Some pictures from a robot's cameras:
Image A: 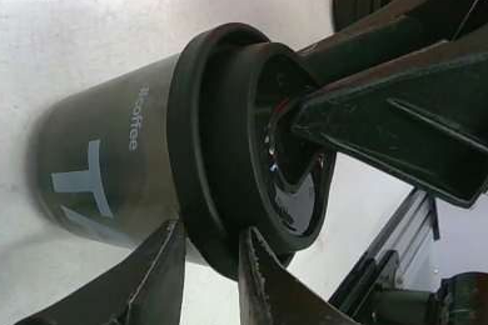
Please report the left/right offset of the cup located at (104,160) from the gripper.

left: 36 millimetres

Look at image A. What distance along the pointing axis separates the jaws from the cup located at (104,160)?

27 millimetres

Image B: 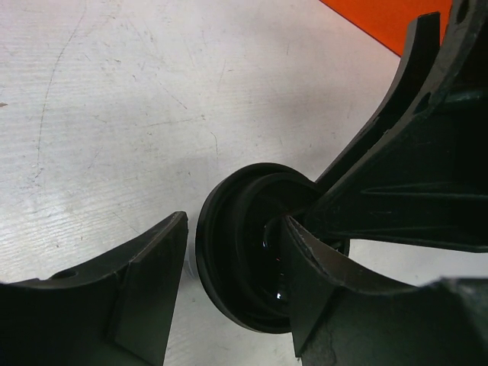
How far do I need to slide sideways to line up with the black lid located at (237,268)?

right: 3 millimetres

